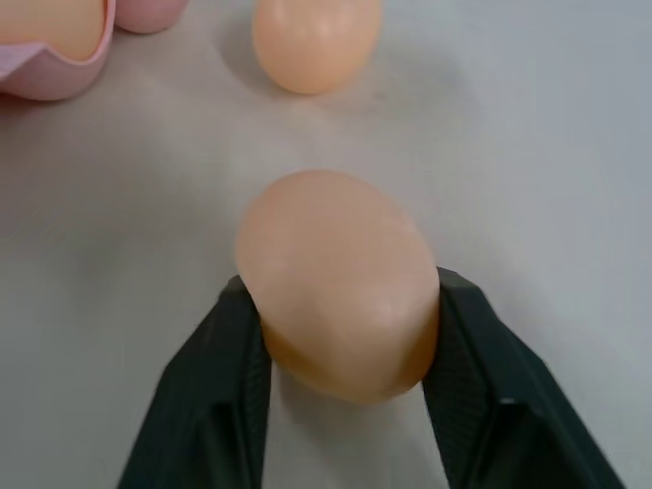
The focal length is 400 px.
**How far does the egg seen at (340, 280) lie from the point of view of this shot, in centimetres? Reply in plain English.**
The egg seen at (340, 280) has a depth from the camera of 7 cm.

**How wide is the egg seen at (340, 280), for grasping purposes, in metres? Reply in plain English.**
Measured across, the egg seen at (340, 280) comes to 0.04 m.

